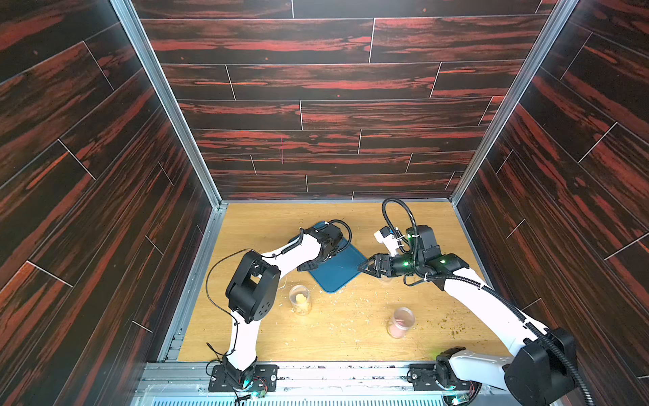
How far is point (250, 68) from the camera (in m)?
0.79
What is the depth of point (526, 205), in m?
0.81
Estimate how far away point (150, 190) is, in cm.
79.1
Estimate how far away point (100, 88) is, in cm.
60.6
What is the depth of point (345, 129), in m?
0.95
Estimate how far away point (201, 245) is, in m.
1.12
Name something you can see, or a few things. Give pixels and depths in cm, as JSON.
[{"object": "clear jar with yellow cookies", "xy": [299, 296], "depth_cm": 86.4}, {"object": "aluminium front rail", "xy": [302, 383], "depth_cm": 75.1}, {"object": "clear jar with pink cookies", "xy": [399, 326], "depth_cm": 75.5}]
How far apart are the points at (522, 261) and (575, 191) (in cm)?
27.3
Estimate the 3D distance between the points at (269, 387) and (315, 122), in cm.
89.4
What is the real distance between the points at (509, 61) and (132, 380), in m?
1.50
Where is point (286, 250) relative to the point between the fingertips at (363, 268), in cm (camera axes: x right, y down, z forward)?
-21.2, -7.1, -17.4
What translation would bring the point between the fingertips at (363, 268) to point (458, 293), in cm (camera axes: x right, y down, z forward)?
16.9, 1.5, -23.3
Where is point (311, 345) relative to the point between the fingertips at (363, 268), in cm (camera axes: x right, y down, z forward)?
-16.3, 26.4, 5.1
